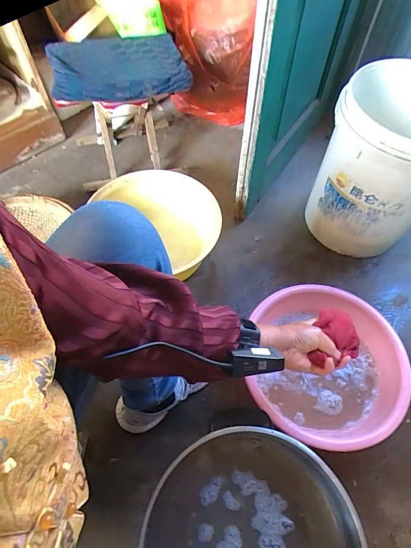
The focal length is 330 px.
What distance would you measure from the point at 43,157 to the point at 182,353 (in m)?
0.907

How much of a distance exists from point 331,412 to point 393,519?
20.4 centimetres

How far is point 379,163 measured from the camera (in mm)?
647

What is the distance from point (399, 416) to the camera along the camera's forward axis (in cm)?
60.7

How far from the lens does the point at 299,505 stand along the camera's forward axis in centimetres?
54.3

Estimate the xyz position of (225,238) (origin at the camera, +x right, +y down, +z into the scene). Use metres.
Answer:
(0.055, -0.099, 0.918)

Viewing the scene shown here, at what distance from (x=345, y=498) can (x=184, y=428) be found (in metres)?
0.318

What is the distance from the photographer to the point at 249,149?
74.9cm

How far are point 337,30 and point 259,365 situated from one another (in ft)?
3.561

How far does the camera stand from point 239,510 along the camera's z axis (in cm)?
54.4

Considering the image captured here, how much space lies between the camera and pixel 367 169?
0.676m

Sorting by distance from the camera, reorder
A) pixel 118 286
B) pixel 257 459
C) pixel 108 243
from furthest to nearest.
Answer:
pixel 257 459, pixel 108 243, pixel 118 286

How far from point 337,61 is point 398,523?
130.2 cm

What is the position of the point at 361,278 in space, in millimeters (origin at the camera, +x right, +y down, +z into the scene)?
(406, 12, 869)

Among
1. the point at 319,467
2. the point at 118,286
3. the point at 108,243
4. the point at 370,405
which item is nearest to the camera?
the point at 118,286

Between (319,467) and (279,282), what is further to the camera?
(279,282)

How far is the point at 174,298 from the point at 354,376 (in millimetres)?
502

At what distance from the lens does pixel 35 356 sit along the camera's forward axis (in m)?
0.245

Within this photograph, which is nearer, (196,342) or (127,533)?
(196,342)

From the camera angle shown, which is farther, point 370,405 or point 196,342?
point 370,405

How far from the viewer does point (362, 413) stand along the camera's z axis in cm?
66.2

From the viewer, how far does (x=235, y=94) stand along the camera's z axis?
1.052 meters

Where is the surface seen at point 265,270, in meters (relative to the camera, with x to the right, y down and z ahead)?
(0.155, -0.010, 0.864)
